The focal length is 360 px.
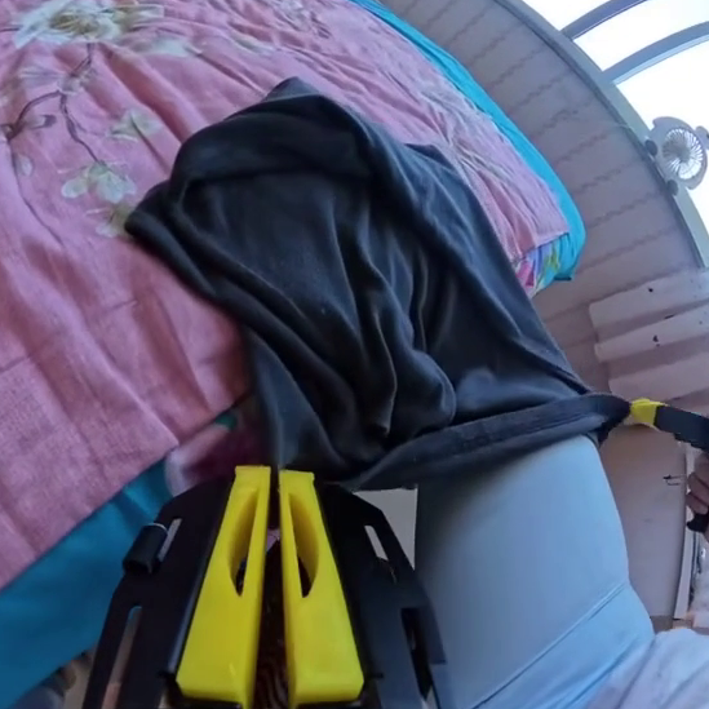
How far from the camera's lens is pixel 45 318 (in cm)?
15.3

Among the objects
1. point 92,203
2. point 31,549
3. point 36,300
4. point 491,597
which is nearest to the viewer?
point 31,549

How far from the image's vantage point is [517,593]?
0.804 feet

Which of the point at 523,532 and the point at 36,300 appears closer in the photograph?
the point at 36,300

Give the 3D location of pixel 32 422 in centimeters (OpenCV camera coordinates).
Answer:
(-16.3, 2.4, 13.6)

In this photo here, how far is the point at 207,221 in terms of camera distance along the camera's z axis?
0.23 meters

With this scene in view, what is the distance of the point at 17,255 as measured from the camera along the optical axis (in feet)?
0.49

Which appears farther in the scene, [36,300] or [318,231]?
[318,231]

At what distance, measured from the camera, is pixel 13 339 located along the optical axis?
140 mm

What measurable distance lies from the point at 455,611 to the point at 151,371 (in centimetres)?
29.9

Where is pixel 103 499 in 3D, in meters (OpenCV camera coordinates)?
(-0.133, 0.070, 0.151)

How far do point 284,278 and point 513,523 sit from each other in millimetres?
275

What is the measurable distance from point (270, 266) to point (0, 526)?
223mm

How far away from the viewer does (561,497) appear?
0.981 feet

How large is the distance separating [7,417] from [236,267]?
158 millimetres

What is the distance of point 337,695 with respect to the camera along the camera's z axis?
1.81 inches

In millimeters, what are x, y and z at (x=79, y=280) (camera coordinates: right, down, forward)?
(-148, -52, 168)

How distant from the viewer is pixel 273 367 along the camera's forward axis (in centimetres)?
21.9

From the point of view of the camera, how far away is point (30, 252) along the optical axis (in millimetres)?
154

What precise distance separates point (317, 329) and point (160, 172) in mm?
172

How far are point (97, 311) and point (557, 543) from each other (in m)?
0.39

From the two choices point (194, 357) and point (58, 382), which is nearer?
point (58, 382)

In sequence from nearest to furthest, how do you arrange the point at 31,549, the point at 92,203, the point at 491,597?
the point at 31,549, the point at 92,203, the point at 491,597
